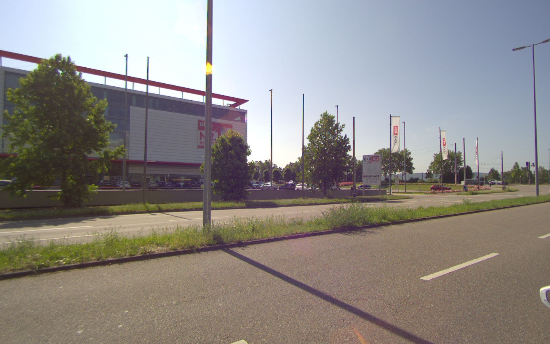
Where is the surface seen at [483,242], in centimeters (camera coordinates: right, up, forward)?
(477, -156, 651)

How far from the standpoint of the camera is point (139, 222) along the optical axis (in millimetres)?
11352

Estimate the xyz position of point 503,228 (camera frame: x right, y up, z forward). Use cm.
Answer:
(680, -163, 847)

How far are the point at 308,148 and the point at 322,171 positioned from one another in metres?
3.30

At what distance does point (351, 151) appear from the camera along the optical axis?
36197mm

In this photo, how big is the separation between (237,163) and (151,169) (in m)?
60.5

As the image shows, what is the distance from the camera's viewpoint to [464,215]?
456 inches

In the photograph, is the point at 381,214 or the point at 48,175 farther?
the point at 48,175

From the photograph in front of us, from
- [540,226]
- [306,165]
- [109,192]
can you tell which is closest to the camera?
[540,226]

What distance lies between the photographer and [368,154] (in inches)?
1645

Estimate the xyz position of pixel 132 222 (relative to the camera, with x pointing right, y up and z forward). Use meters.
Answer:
(-5.56, -1.91, 11.20)

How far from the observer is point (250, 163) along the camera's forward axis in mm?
29013

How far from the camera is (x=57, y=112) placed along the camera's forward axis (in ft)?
67.7

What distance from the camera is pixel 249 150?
28389 mm

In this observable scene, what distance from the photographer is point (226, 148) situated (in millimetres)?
26651

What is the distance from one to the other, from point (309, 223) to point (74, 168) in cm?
1809

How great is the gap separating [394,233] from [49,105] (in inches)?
892

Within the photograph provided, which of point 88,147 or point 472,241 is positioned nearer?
point 472,241

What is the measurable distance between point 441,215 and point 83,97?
24.4 metres

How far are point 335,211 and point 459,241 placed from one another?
3163 mm

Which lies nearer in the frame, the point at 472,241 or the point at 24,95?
the point at 472,241

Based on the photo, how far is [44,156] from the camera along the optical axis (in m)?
17.8

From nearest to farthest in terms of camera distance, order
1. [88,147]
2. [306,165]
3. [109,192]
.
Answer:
[88,147]
[109,192]
[306,165]
